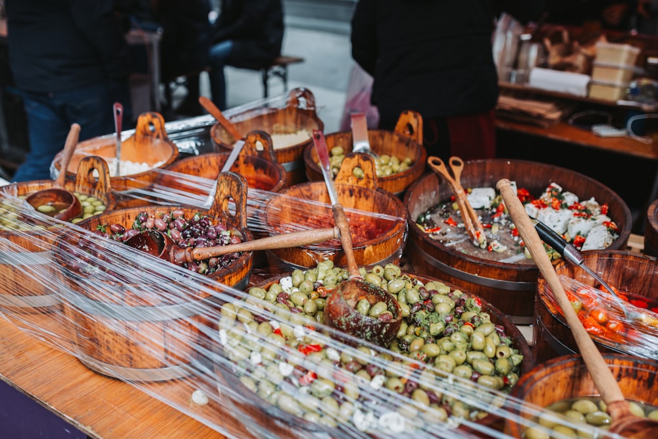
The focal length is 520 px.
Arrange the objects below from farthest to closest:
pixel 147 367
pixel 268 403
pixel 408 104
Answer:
pixel 408 104 → pixel 147 367 → pixel 268 403

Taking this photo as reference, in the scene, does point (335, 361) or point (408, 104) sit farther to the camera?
point (408, 104)

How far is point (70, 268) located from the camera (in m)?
1.59

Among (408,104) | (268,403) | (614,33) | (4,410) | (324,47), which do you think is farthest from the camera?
(324,47)

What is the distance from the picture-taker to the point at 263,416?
1.32 m

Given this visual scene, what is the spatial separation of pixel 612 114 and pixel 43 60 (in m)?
4.96

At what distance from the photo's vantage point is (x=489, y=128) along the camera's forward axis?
3.53 m

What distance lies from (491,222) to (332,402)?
1448mm

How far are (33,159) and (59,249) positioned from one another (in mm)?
3151

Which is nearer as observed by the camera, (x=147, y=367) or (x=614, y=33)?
(x=147, y=367)

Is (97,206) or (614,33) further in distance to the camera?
(614,33)

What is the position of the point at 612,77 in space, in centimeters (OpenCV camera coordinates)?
(247, -124, 453)

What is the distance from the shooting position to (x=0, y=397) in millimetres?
2018

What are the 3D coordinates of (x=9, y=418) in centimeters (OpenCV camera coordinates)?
(-126, 79, 205)

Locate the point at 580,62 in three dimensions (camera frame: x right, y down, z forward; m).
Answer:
(2.36, -1.47, 4.87)

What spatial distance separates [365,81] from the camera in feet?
15.3

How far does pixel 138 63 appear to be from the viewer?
6320 mm

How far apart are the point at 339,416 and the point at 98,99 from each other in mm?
3876

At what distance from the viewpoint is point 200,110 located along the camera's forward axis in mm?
7762

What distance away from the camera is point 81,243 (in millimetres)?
1735

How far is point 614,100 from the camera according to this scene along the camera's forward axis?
455 centimetres

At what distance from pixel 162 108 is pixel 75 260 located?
21.8 feet

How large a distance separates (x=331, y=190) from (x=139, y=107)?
17.3ft
